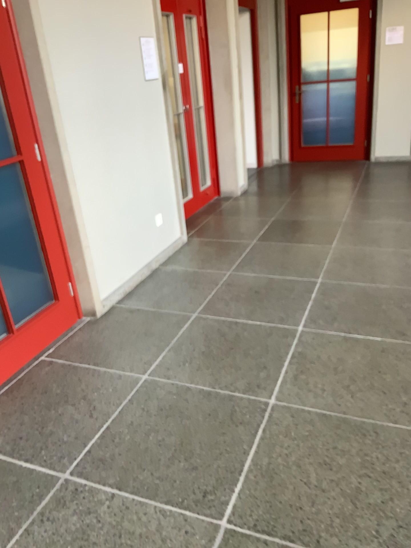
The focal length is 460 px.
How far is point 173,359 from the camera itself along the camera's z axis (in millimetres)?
2588

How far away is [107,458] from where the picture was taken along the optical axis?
1.95m

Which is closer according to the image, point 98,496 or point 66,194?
point 98,496

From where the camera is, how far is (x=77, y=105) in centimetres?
281

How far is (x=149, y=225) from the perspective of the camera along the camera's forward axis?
3.76 m

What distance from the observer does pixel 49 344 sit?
2.80 m

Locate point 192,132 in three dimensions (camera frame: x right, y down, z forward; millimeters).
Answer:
(-147, -1500, 4934)

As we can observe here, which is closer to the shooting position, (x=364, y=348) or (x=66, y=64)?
(x=364, y=348)

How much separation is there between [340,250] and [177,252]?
139cm

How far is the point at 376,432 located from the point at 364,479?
0.89 feet

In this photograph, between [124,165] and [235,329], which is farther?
[124,165]

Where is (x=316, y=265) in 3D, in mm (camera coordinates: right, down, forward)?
(857, -54, 3566)

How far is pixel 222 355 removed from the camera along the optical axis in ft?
8.48

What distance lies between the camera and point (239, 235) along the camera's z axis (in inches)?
170

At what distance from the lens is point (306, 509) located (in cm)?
165

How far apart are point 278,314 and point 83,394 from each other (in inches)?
50.5

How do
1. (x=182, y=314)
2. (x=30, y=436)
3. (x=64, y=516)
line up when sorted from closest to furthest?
1. (x=64, y=516)
2. (x=30, y=436)
3. (x=182, y=314)

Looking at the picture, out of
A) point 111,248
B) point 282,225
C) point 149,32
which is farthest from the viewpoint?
point 282,225

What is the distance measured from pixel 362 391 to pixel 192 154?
344cm

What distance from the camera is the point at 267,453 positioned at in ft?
6.26

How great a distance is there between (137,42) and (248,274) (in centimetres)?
190

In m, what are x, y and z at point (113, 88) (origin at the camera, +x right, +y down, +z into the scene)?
(-0.63, -1.26, 3.14)

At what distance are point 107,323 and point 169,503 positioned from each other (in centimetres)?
152
